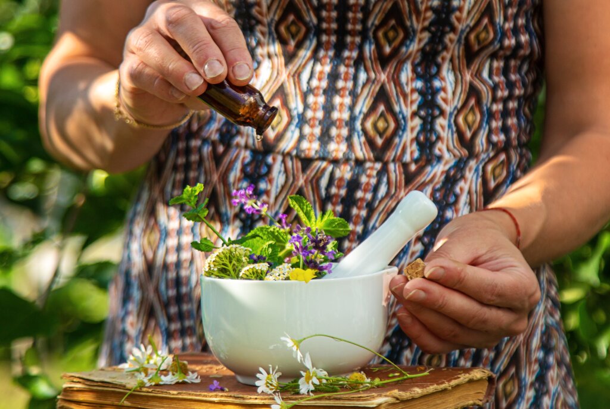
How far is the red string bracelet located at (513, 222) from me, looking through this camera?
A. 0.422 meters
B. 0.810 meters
B
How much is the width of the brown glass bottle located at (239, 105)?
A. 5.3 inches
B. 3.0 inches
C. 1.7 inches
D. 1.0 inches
D
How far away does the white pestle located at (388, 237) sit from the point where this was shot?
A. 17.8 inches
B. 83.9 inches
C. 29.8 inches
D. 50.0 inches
C
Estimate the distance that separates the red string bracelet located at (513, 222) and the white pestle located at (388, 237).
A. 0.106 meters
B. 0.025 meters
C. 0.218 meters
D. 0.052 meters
A
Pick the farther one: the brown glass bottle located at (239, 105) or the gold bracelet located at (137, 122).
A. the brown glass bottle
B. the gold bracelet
B
